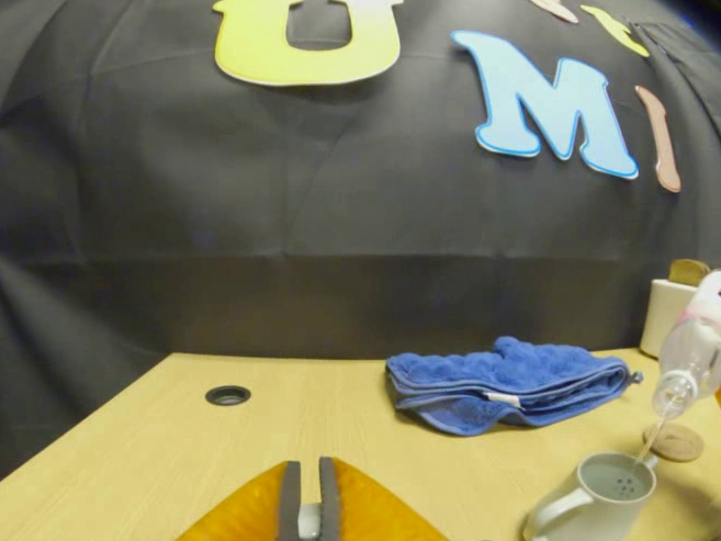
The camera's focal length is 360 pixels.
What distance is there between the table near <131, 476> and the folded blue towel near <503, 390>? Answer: 37.9cm
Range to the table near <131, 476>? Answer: 19.0cm
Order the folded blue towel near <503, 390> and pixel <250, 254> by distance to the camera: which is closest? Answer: The folded blue towel near <503, 390>
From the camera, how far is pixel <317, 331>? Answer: 52.7cm
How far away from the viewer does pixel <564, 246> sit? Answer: 53.4cm
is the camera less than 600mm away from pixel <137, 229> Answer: Yes
